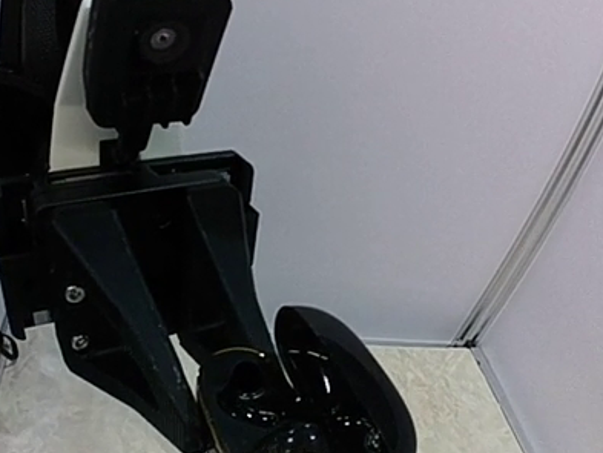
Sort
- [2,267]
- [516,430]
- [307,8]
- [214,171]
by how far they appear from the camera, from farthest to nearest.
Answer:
1. [516,430]
2. [307,8]
3. [214,171]
4. [2,267]

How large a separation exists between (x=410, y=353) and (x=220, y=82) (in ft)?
1.657

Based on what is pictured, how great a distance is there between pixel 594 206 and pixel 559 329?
0.188 meters

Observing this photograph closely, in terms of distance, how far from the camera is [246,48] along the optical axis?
0.549 metres

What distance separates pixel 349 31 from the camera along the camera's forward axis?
1.838 feet

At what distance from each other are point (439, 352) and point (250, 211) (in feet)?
2.271

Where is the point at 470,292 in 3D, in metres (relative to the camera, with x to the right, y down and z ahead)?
(0.286, 0.113, 0.853)

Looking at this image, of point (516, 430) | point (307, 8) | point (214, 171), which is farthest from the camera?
point (516, 430)

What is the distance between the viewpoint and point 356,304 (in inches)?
31.91

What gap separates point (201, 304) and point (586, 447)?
2.216ft

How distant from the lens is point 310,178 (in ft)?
2.171

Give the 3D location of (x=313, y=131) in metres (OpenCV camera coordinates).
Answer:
(0.015, -0.115, 0.625)

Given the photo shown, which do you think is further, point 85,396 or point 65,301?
point 85,396

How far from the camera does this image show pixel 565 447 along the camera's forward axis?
645mm

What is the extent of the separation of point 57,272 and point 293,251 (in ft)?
1.895

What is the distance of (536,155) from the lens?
0.715 m

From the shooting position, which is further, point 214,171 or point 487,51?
point 487,51

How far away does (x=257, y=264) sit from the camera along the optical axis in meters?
0.725

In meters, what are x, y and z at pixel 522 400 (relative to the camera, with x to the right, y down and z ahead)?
(0.352, 0.276, 0.752)

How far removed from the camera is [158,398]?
12.9 cm

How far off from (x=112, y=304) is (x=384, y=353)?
690 mm

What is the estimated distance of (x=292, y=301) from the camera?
779 millimetres
